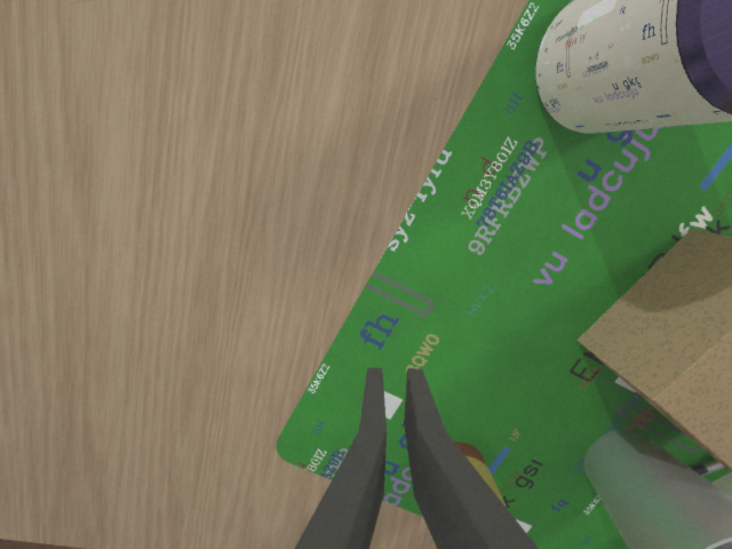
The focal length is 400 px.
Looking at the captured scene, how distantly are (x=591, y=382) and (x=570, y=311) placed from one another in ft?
0.201

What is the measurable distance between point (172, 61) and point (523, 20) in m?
0.196

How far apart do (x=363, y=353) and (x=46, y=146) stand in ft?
0.744

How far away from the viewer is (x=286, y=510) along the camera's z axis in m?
0.313

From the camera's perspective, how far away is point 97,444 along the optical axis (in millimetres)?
287

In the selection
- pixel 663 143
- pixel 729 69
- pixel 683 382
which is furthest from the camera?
pixel 663 143

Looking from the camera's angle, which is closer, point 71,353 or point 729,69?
point 729,69

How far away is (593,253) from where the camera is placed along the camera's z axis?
0.869 ft

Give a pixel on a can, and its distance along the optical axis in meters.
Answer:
(637, 64), 0.153 meters

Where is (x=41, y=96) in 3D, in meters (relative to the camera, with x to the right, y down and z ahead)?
(-0.180, -0.099, 0.223)

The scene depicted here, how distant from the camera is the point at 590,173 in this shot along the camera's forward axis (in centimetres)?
25.0

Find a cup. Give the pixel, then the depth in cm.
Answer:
(657, 495), 24.7 cm

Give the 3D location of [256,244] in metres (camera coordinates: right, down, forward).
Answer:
(-0.069, -0.019, 0.252)

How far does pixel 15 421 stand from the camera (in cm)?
27.9

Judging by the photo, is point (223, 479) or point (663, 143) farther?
point (223, 479)

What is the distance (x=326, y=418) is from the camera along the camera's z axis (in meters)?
0.290

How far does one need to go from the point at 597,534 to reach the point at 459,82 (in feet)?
1.221

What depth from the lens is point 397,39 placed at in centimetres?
22.4

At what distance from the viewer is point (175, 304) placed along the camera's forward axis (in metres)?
0.261
